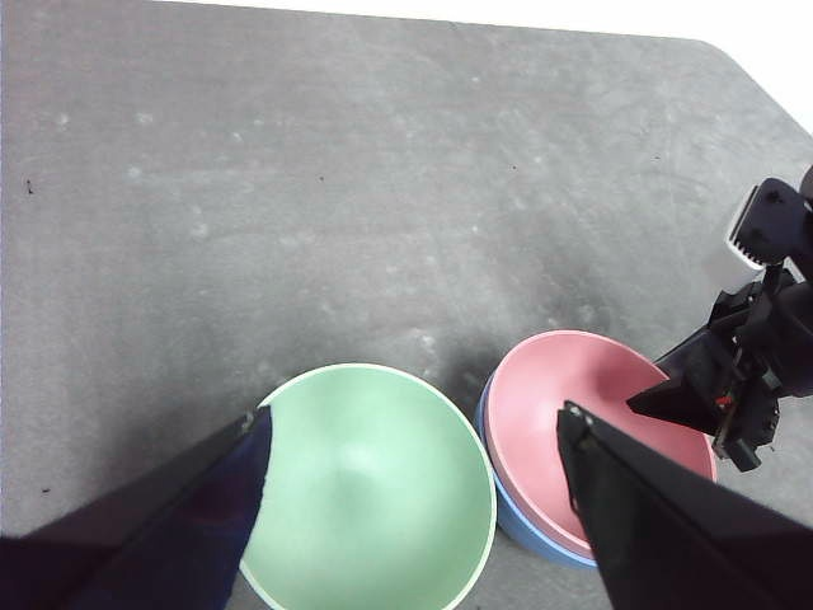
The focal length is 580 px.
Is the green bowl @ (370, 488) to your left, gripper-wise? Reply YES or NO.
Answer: YES
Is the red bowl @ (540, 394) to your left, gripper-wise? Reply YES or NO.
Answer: NO
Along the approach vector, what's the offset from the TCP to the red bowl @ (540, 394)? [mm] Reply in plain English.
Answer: The forward offset of the red bowl @ (540, 394) from the gripper's fingertips along the gripper's axis is 263mm.
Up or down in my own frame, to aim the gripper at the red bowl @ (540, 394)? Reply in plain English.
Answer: For pointing at the red bowl @ (540, 394), the required vertical shift in the gripper's own frame is down.
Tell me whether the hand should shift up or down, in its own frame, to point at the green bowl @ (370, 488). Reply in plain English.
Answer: For pointing at the green bowl @ (370, 488), the required vertical shift in the gripper's own frame is down.
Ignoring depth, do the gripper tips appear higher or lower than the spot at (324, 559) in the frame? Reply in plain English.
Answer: The gripper tips are higher in the frame.
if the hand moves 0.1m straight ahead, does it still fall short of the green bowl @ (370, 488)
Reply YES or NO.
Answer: YES
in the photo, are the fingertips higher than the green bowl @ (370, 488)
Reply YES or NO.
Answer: YES.
